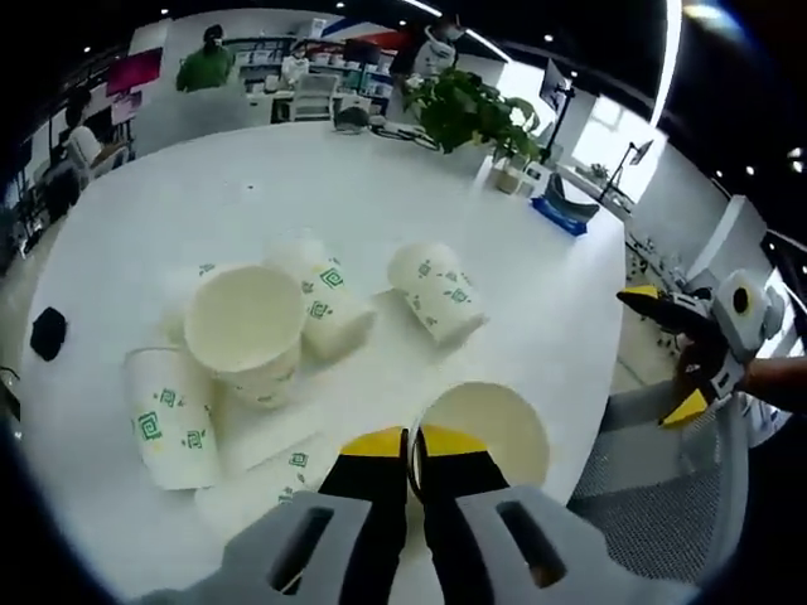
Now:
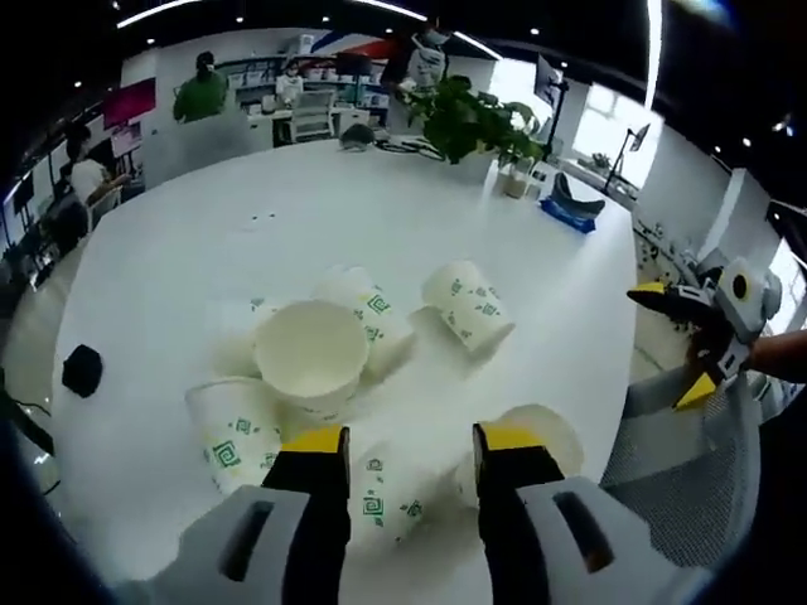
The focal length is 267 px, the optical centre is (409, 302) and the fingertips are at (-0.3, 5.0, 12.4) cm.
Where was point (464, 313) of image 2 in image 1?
[431, 297]
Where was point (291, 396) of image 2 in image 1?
[207, 367]
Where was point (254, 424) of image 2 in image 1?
[179, 396]
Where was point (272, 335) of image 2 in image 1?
[206, 300]
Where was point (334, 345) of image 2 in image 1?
[269, 316]
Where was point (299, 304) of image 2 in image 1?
[241, 269]
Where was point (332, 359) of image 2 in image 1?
[264, 332]
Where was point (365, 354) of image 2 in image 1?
[298, 328]
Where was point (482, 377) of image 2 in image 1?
[445, 370]
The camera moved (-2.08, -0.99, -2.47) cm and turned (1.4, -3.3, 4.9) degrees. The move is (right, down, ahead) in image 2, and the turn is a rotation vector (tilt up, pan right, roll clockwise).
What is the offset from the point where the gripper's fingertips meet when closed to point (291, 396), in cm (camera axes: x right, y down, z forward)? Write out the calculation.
In image 1: (207, 367)
Lens distortion: too large to triangulate
Depth ≈ 13.0 cm
Right of the camera ≈ -6.5 cm
Down from the camera ≈ 5.2 cm
Offset = (right, down, depth) - fingertips = (-6.5, 5.2, 13.0) - (-0.3, 5.0, 12.4) = (-6.2, 0.2, 0.6) cm
Between the fingers? no
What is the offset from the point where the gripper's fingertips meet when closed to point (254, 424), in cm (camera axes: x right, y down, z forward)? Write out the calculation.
In image 1: (179, 396)
Lens distortion: too large to triangulate
Depth ≈ 13.1 cm
Right of the camera ≈ -9.5 cm
Down from the camera ≈ 7.5 cm
Offset = (right, down, depth) - fingertips = (-9.5, 7.5, 13.1) - (-0.3, 5.0, 12.4) = (-9.2, 2.5, 0.7) cm
Between the fingers? no
